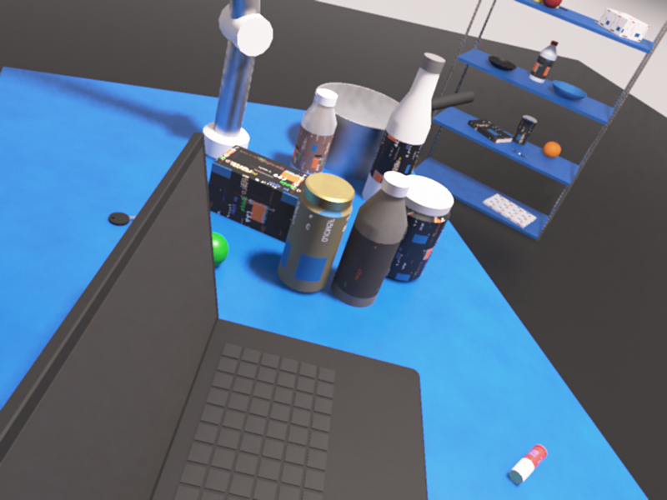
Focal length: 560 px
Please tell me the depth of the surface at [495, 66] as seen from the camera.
237.8 centimetres.
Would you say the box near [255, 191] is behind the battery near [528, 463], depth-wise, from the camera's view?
Yep.
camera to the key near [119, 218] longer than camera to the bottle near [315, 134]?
Nope.
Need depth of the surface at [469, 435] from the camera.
55.6 centimetres.
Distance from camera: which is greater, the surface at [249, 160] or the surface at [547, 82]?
The surface at [547, 82].
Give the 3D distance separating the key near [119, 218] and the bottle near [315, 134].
30.6 centimetres.
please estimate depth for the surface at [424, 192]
68.2 centimetres.
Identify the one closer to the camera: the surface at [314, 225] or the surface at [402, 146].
The surface at [314, 225].
